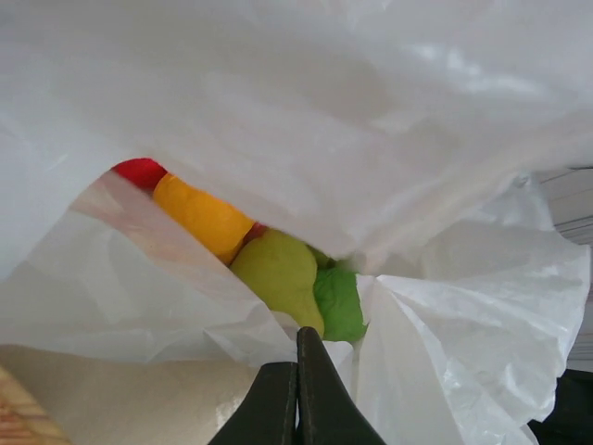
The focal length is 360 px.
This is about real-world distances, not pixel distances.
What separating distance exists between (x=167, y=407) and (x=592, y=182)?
2.043 ft

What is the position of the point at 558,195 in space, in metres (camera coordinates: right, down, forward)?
(0.415, -0.039, 0.558)

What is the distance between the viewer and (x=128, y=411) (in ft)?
0.759

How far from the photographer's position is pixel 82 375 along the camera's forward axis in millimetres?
223

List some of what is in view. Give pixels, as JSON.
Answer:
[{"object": "yellow-green fruit", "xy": [279, 273]}, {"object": "orange fruit", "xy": [199, 218]}, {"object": "red fruit", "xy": [139, 171]}, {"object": "green fruit", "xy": [337, 301]}]

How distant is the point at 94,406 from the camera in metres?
0.222

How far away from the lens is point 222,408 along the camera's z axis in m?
0.268

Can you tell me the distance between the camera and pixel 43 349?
0.208 metres

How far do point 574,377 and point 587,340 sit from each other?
13.45 inches

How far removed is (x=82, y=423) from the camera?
216mm

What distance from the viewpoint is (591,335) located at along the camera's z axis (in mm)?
591

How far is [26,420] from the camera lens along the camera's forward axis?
162 millimetres

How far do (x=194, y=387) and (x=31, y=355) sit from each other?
105 millimetres

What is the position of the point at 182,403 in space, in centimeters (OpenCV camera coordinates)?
(-7.8, 12.9, 25.2)
